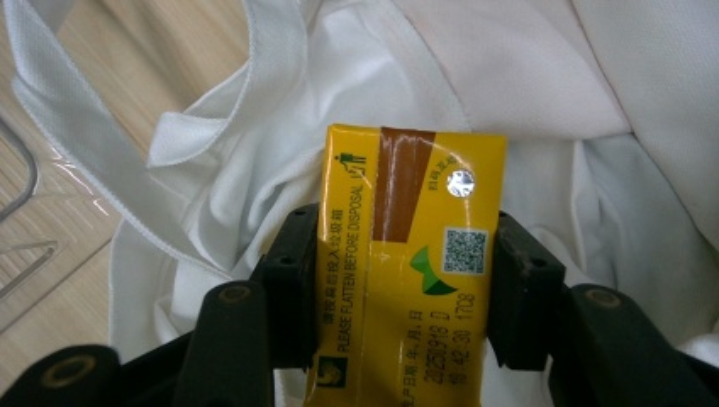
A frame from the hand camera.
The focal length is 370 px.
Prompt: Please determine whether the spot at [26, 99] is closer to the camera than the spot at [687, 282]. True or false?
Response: True.

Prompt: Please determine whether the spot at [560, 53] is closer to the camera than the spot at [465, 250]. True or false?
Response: False.

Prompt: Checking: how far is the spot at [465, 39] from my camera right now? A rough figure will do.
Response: 0.16m.

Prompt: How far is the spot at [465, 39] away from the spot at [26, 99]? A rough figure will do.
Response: 0.16m.

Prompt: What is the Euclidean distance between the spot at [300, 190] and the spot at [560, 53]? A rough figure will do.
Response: 0.12m.

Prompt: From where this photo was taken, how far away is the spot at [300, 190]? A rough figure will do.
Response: 0.16m.

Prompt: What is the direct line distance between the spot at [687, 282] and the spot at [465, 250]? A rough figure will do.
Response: 0.13m.

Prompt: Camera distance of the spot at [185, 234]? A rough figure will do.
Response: 0.15m.

